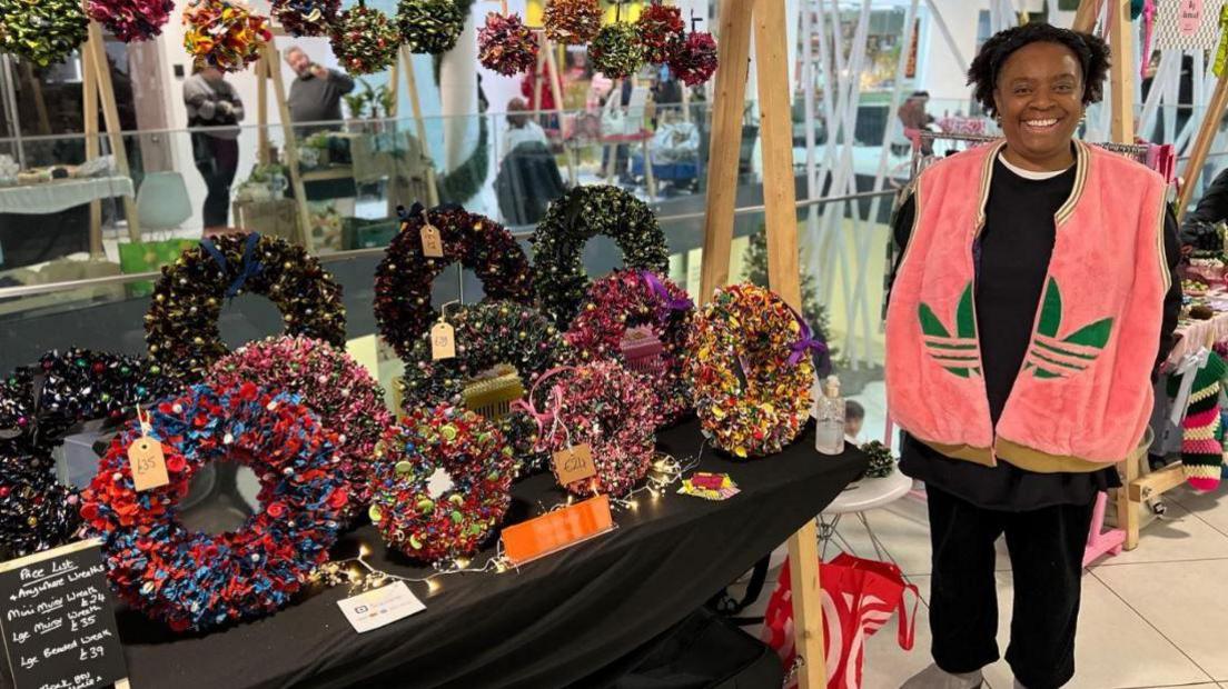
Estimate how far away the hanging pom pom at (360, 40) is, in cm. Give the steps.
Opposite edges: (329, 41), (401, 41)
Real size: about 14.7 cm
Apparent size = 401 - 329 = 72 px
Focal length: about 890 px
Distance = focal length * real size / apparent size = 890 * 14.7 / 72 = 181.7 cm
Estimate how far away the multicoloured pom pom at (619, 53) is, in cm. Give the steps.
Opposite edges: (616, 21), (616, 79)
Real size: about 13.8 cm
Apparent size = 79 - 21 = 58 px
Distance = focal length * real size / apparent size = 890 * 13.8 / 58 = 211.8 cm
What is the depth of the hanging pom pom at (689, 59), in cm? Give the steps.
Opposite edges: (692, 31), (692, 86)
Real size: about 14.2 cm
Apparent size = 86 - 31 = 55 px
Distance = focal length * real size / apparent size = 890 * 14.2 / 55 = 229.8 cm
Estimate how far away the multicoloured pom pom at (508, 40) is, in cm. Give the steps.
Opposite edges: (508, 13), (508, 76)
Real size: about 14.8 cm
Apparent size = 76 - 13 = 63 px
Distance = focal length * real size / apparent size = 890 * 14.8 / 63 = 209.1 cm
